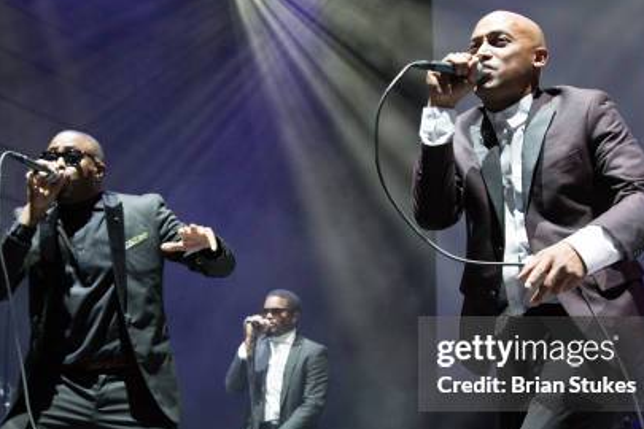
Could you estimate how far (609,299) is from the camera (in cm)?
243

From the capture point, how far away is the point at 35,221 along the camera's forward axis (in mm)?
3508

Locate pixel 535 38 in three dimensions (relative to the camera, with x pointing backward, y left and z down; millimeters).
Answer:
(-2816, -582, -479)

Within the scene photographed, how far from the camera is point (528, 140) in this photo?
2.63 m

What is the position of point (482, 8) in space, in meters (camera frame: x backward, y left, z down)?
(-7.81, -1.21, -1.55)

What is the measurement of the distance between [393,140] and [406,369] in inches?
74.1

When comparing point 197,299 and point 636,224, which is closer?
point 636,224

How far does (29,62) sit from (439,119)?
6.88 meters

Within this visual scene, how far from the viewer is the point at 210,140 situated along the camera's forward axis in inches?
365

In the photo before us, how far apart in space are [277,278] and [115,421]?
5550 millimetres

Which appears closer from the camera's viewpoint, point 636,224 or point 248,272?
point 636,224

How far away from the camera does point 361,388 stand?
8.43 metres

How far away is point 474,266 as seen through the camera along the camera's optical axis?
2.62 m

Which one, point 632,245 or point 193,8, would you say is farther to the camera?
point 193,8

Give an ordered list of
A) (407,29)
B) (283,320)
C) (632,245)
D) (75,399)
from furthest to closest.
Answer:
1. (407,29)
2. (283,320)
3. (75,399)
4. (632,245)

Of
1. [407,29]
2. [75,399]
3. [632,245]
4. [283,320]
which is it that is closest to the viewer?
[632,245]

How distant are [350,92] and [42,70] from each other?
2665mm

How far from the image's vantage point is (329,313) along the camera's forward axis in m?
8.66

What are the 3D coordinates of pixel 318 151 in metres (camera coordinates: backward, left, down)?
(-8.83, 0.03, -0.54)

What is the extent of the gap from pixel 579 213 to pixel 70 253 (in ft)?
6.19

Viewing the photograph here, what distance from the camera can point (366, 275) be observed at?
848 cm

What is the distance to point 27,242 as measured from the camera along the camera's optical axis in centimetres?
353

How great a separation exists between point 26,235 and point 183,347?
231 inches
